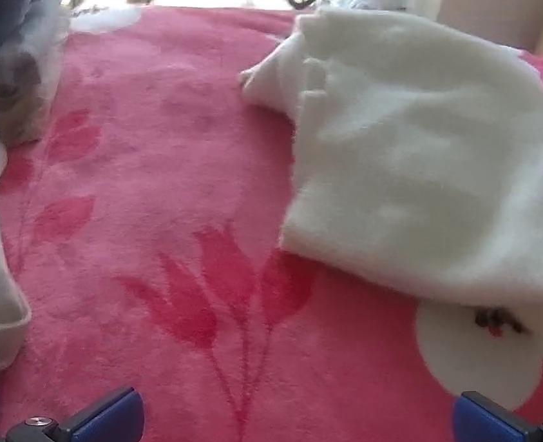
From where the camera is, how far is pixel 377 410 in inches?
9.87

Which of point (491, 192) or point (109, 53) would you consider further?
point (109, 53)

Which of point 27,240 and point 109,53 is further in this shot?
point 109,53

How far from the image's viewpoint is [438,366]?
0.905ft

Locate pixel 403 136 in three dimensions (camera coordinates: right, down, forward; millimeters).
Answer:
(92, -61, 329)

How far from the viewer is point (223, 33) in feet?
1.875

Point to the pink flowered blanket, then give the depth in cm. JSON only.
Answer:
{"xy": [180, 217], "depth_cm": 34.7}

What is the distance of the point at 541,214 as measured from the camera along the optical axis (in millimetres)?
275

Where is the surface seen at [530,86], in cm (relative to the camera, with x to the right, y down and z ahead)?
(21.0, -11.7, 34.8)

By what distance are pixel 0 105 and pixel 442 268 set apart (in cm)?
37.2

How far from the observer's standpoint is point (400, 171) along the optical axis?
0.314 m

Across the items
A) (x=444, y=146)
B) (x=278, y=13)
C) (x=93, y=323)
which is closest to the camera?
(x=93, y=323)

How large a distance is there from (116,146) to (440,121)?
26.4 centimetres

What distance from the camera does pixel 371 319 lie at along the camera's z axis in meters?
0.297

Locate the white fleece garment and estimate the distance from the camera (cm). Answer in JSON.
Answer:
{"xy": [431, 178], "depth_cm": 30.7}

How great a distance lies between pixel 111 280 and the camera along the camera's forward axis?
0.297 m

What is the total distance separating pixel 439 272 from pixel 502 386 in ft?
0.279

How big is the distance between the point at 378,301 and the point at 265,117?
8.82 inches

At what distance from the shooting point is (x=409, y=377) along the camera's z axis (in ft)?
0.878
